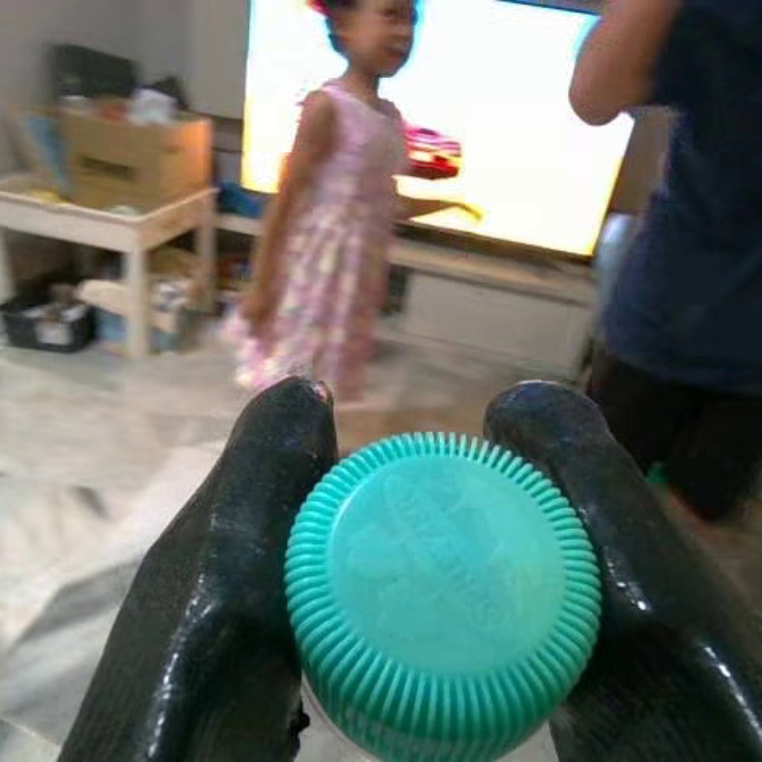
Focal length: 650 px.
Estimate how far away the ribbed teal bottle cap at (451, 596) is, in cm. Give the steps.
True span ≈ 3.1 cm
Opposite edges: (288, 596), (600, 596)
Span in the image = 600 − 288 = 312 px
Depth = focal length × true span ÷ span in the image = 650 × 3.1 ÷ 312 = 6.5 cm
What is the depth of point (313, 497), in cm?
6.9
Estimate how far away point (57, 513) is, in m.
1.25
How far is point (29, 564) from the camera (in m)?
1.14
